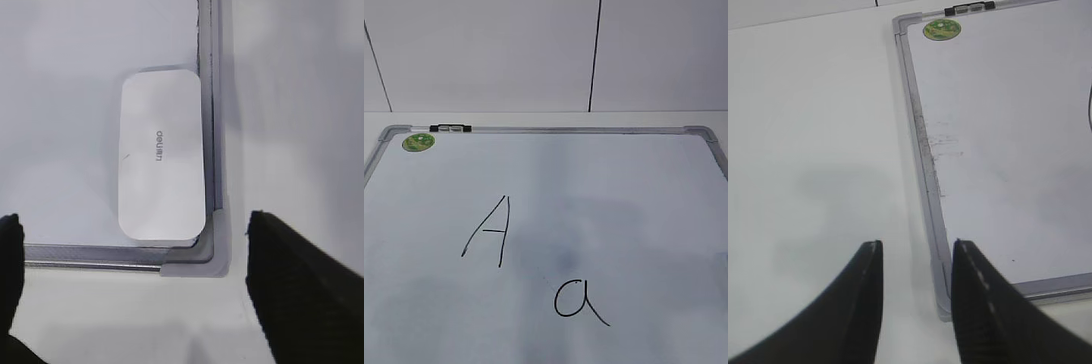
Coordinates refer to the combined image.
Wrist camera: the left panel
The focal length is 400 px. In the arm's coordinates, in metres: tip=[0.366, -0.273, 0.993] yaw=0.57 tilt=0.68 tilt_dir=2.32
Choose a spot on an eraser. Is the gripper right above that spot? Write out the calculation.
Eraser: at (163, 154)
Going straight down, the gripper lands at: (163, 245)
Error right in the picture ≈ 0.002 m
Error up in the picture ≈ 0.071 m
Picture right, in the arm's axes = (cos(yaw), sin(yaw)) = (cos(0.57), sin(0.57)) = (0.842, 0.540)
Picture up, in the arm's axes = (-sin(yaw), cos(yaw)) = (-0.540, 0.842)
Move = error right * picture right + error up * picture up = 0.002 * (0.842, 0.540) + 0.071 * (-0.540, 0.842) = (-0.037, 0.061) m
Goal = tip + move = (0.366, -0.273) + (-0.037, 0.061) = (0.329, -0.212) m
Distance to move = sqrt((-0.037)^2 + 0.061^2) = 0.071 m
Lined up (within 0.02 m)? 0.071 >= 0.02, so no
